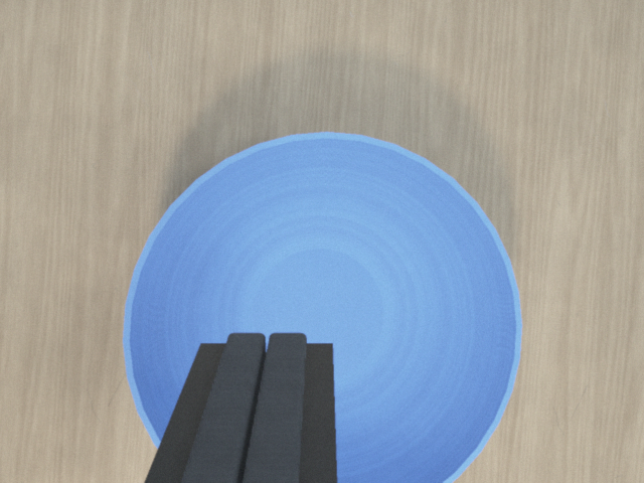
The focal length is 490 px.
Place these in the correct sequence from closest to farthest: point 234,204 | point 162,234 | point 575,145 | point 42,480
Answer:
1. point 162,234
2. point 234,204
3. point 42,480
4. point 575,145

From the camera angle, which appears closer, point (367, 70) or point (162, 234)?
point (162, 234)

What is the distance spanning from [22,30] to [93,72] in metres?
0.045

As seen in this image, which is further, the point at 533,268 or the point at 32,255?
the point at 533,268

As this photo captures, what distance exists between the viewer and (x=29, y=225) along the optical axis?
0.284 m

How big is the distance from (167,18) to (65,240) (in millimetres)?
145

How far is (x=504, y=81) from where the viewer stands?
313 millimetres

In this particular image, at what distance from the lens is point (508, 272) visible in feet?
0.811

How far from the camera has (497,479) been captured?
313 millimetres

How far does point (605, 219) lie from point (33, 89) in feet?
1.192

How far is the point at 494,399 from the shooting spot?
251 mm

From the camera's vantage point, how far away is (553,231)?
0.317m

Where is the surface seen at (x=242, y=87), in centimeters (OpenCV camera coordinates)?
(-4.9, -9.4, 29.6)

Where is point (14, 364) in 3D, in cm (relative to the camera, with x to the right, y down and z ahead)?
(-17.8, 7.2, 28.3)

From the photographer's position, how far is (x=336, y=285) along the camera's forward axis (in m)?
0.298

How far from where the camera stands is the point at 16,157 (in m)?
0.283

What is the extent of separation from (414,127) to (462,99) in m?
0.037
